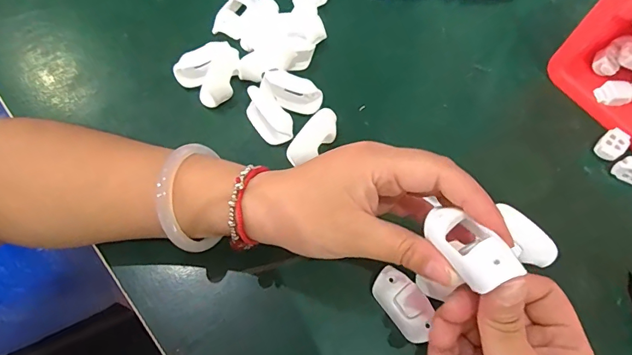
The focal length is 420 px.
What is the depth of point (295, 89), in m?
0.34
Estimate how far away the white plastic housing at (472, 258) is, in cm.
20.1
